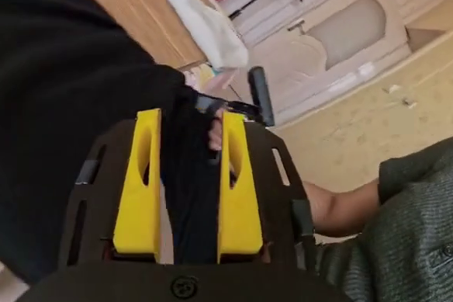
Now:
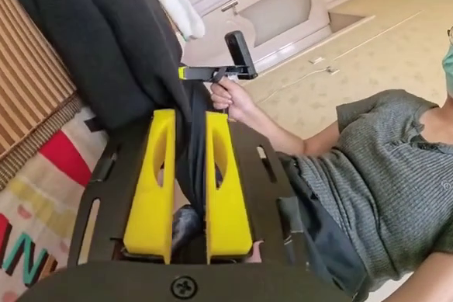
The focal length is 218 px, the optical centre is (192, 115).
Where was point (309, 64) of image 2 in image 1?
[384, 94]
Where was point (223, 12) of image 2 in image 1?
[289, 31]
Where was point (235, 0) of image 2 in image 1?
[301, 18]
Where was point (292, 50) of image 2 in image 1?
[370, 72]
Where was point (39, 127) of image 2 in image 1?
out of view
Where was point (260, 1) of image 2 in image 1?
[329, 18]
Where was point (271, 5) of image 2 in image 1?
[341, 23]
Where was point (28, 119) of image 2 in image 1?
out of view
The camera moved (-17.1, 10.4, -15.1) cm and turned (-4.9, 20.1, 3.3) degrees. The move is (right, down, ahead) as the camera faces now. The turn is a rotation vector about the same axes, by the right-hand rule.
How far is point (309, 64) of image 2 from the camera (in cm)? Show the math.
Match in image 1: (384, 94)
Lens distortion: too large to triangulate
Estimated depth ≈ 181.0 cm
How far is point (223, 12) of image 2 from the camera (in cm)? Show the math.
Match in image 1: (289, 31)
Lens distortion: too large to triangulate
Estimated depth ≈ 267.4 cm
